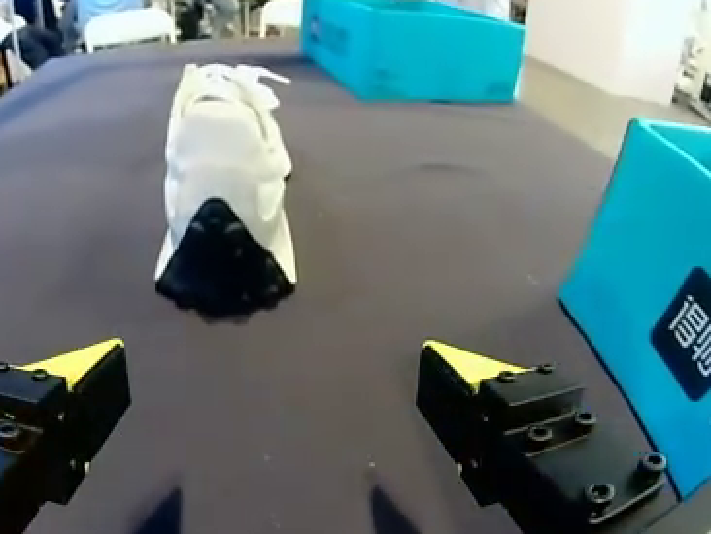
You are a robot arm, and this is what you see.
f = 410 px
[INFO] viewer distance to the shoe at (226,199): 198 mm
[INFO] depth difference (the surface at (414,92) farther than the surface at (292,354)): 347 mm
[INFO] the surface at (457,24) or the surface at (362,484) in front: the surface at (362,484)
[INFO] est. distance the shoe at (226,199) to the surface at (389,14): 430 mm
